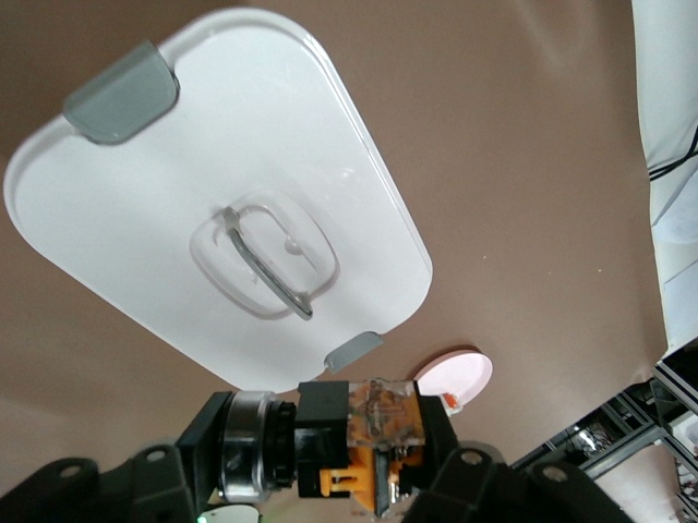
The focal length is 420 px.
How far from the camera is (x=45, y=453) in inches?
23.57

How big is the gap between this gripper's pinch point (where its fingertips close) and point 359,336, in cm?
27.1

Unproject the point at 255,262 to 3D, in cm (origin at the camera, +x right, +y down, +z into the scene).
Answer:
(-7.3, -0.3, 31.9)

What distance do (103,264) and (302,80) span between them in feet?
0.62

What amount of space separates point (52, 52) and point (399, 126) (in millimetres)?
331

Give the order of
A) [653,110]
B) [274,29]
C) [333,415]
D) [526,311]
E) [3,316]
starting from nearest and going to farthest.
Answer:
1. [333,415]
2. [274,29]
3. [3,316]
4. [653,110]
5. [526,311]

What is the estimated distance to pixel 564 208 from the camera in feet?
2.18

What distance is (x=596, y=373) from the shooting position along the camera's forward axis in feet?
3.54

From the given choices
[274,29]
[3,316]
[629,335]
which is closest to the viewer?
[274,29]

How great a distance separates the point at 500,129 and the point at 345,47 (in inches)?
9.08

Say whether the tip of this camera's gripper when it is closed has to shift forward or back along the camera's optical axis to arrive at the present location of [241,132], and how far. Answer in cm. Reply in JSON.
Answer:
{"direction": "forward", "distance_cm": 11.4}

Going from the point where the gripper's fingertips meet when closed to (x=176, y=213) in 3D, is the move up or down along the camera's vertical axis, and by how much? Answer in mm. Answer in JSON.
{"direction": "up", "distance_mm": 100}

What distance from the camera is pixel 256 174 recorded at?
0.30 m

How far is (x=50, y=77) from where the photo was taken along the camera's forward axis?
35.2cm

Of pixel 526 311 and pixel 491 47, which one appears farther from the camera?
pixel 526 311

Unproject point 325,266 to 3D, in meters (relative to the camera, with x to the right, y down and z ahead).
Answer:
(-0.024, 0.000, 0.371)

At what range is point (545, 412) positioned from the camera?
43.99 inches

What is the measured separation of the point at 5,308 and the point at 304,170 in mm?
389

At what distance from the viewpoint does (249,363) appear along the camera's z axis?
16.09 inches

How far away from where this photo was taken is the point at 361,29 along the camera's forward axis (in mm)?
410

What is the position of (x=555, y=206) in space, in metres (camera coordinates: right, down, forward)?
(0.316, -0.093, 0.654)

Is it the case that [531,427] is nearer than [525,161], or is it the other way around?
[525,161]

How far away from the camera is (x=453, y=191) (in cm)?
56.6

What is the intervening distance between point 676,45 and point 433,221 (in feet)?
1.27

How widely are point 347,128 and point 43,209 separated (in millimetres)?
205

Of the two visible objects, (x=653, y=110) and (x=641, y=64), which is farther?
(x=653, y=110)

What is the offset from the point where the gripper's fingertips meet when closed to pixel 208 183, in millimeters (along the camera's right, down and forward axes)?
(-89, -119, 127)
